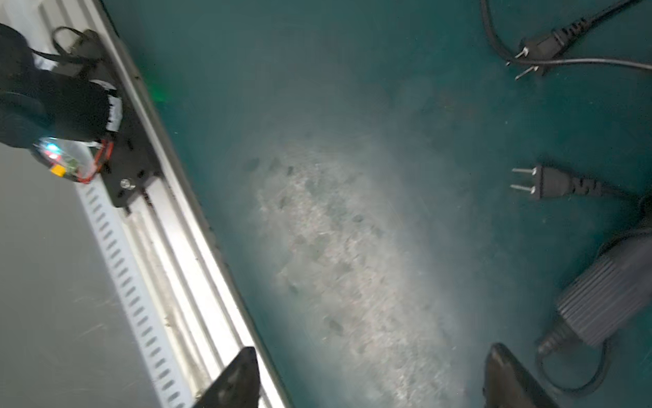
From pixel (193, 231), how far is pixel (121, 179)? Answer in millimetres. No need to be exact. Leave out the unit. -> 107
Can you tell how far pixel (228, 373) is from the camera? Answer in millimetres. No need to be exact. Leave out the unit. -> 89
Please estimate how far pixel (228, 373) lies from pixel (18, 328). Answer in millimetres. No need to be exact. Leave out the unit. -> 582
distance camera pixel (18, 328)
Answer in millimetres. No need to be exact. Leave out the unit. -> 523
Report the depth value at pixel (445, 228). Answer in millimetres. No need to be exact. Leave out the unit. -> 279
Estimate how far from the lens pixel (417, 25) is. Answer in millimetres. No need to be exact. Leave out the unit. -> 284
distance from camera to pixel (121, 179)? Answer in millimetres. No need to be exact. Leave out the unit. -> 421
